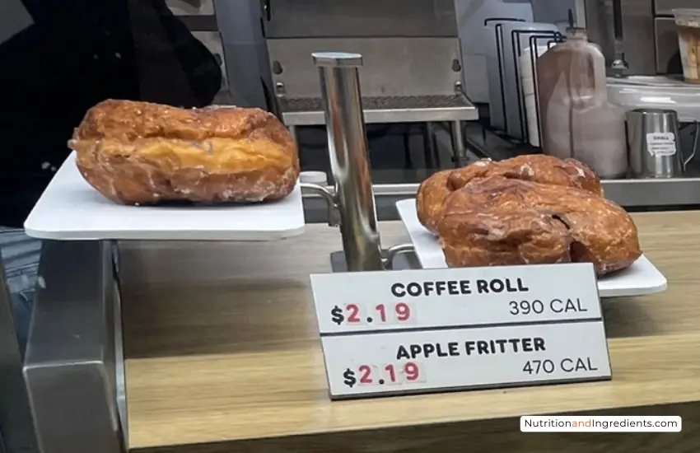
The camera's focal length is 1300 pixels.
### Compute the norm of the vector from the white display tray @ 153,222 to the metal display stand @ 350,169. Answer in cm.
around 12.8 cm

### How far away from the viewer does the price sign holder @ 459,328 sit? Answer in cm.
around 63.5 cm

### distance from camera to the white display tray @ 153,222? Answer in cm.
around 66.3 cm

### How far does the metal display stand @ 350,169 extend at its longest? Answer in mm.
around 125 mm

